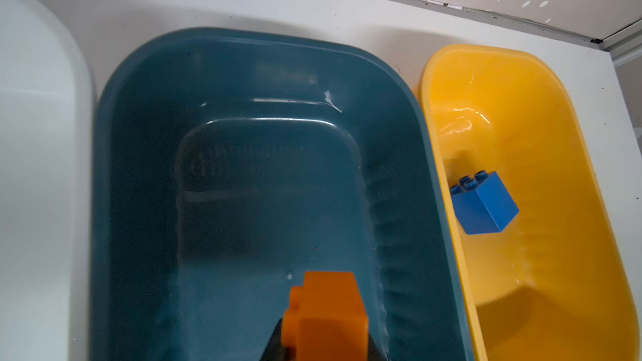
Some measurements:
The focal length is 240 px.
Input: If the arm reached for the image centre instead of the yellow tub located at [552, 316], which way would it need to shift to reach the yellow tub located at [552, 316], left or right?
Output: Right.
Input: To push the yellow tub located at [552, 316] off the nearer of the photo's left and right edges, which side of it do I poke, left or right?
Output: Left.
